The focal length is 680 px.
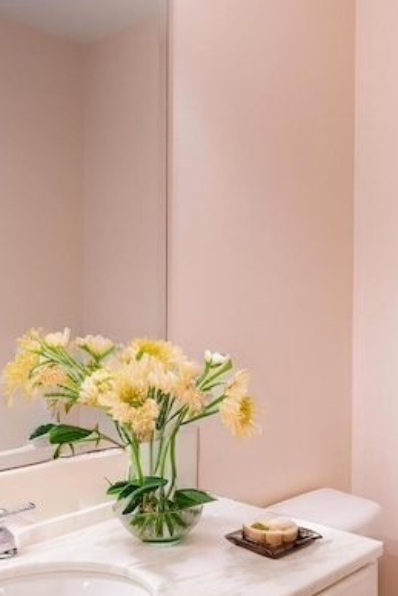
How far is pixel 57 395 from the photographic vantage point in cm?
129

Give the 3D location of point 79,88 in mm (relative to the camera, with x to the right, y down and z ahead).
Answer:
(-230, -412, 1384)

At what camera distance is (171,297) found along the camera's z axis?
60.5 inches

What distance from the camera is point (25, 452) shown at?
1.27 metres

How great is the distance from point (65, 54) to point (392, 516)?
1.52 metres

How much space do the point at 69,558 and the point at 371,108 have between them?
1.53 m

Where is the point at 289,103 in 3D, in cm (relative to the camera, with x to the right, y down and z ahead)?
(25, -52, 184)

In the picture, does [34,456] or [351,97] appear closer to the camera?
[34,456]

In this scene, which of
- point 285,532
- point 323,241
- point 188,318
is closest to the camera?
point 285,532

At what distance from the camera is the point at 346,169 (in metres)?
2.03

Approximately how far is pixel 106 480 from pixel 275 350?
2.00 feet

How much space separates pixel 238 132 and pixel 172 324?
52 centimetres

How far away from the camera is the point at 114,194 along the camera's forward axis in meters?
1.43

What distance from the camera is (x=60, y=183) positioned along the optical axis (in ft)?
4.44

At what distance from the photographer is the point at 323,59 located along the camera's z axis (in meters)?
1.95

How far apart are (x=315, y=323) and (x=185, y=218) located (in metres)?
0.57

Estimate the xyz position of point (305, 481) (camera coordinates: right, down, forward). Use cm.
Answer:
(30, 52, 189)

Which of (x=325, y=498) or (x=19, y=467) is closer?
(x=19, y=467)

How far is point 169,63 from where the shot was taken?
1.54 meters

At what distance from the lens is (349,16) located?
2.04m

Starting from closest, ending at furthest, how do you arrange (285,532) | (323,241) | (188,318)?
(285,532), (188,318), (323,241)

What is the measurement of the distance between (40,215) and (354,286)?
42.2 inches
